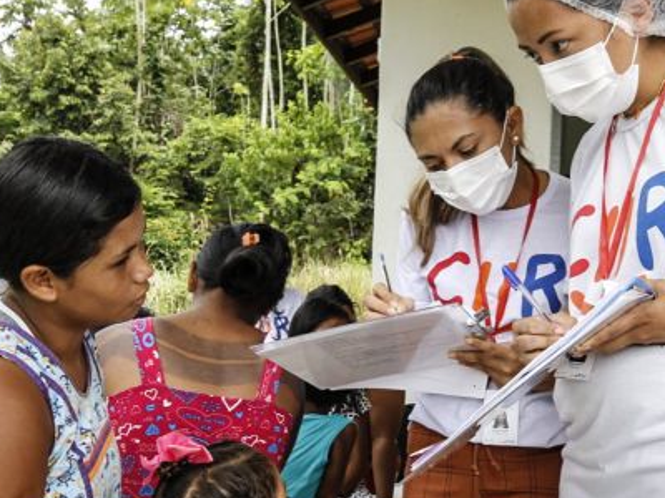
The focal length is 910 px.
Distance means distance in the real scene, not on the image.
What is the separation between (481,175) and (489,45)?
2480 millimetres

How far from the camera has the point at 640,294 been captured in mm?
984

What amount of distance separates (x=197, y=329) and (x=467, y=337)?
665 millimetres

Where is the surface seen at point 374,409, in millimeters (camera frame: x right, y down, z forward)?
(113, 425, 2395)

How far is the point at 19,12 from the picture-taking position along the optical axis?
696 inches

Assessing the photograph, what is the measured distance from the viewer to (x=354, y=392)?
10.3 ft

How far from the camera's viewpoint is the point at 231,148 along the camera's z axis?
52.6 feet

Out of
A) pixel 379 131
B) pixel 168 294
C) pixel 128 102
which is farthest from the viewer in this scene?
pixel 128 102

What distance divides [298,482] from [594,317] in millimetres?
1674

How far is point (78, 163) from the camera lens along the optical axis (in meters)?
1.23

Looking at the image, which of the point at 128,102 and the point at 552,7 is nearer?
the point at 552,7

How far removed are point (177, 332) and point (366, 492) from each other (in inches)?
51.9

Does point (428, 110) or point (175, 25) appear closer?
point (428, 110)

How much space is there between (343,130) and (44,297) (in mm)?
13497

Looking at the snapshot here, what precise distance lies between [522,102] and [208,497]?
288cm

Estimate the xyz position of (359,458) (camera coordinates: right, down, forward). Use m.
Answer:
(0.08, 0.65, 2.77)

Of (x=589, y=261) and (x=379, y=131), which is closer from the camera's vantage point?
(x=589, y=261)

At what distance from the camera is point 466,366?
1.57m

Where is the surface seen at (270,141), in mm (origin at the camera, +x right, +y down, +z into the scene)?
(-971, -1684, 14811)

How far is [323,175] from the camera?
14177 millimetres

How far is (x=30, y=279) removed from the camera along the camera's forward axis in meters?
1.20

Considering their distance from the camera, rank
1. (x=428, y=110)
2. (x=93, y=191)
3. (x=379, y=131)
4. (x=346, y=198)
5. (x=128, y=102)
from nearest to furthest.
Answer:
(x=93, y=191) → (x=428, y=110) → (x=379, y=131) → (x=346, y=198) → (x=128, y=102)

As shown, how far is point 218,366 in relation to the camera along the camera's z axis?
74.2 inches
